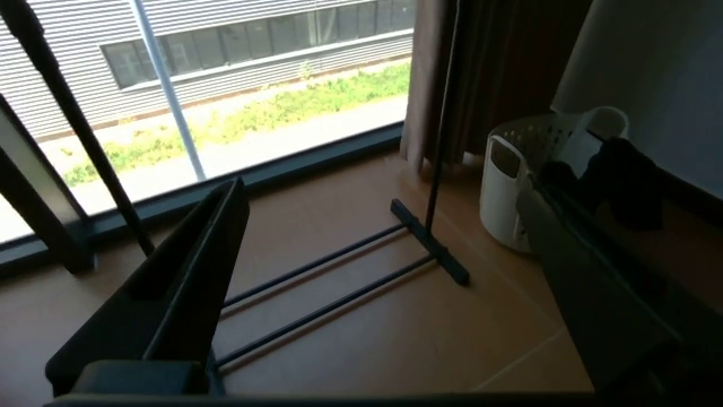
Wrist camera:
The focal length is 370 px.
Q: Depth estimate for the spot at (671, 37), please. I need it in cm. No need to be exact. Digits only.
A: 122
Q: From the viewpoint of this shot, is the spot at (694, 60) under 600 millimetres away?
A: no
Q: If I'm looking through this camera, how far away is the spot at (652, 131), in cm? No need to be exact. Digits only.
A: 136
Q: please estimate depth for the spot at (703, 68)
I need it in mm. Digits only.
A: 1179
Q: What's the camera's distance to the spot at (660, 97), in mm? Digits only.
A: 1302
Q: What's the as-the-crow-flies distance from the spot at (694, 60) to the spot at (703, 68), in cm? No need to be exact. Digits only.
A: 4
